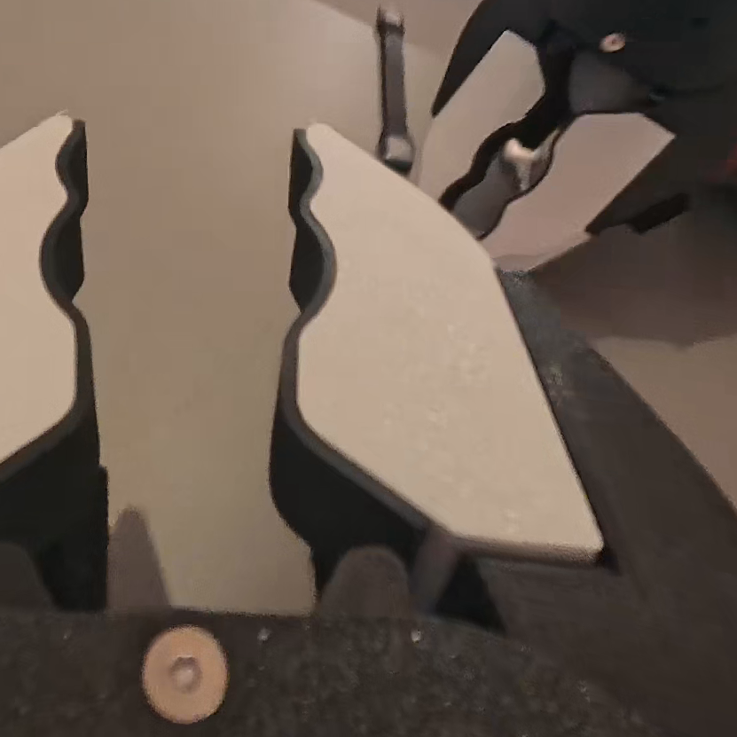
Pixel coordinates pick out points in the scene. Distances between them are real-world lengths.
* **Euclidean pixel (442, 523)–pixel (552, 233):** 21.0 centimetres
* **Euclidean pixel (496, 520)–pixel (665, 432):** 2.3 centimetres
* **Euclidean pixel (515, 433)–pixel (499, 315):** 1.7 centimetres
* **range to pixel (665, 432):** 8.5 centimetres
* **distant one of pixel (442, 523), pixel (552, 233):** pixel (552, 233)
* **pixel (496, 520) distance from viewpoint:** 7.4 centimetres
